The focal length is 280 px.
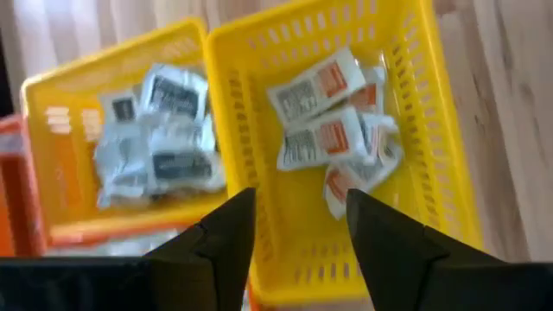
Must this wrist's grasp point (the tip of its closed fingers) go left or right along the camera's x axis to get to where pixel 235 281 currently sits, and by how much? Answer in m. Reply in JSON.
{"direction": "left", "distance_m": 0.021}

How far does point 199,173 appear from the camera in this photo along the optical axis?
183mm

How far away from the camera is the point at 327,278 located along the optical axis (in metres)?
0.153

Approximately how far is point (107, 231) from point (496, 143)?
0.835 feet

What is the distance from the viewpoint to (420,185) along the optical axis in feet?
0.571

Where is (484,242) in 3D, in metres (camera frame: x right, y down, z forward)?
(0.129, 0.053, 0.173)

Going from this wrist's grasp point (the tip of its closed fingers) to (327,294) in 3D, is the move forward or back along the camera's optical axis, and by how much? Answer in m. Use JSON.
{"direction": "forward", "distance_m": 0.034}

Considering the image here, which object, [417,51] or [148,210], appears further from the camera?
[148,210]

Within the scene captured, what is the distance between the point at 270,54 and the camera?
0.180m

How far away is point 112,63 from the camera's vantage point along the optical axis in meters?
0.187

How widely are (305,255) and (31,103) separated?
0.734 ft

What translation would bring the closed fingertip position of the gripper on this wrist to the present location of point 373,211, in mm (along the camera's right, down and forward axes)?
(18, -3, -25)

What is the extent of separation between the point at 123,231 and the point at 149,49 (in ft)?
0.391

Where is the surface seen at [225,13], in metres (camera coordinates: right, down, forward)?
(-0.041, -0.113, 0.218)

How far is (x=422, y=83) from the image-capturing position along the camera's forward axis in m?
0.139

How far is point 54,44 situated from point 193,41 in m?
0.194

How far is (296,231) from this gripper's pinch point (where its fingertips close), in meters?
0.098

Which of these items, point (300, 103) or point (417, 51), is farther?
point (300, 103)

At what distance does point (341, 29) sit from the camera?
165 millimetres

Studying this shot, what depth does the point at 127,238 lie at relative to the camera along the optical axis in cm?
18.3

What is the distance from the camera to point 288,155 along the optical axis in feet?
0.644

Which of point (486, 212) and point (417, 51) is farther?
point (486, 212)

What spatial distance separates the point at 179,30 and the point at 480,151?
0.199 metres

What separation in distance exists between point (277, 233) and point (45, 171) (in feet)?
0.577

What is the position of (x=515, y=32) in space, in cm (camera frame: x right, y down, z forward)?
(14.2, -7.5, 16.6)
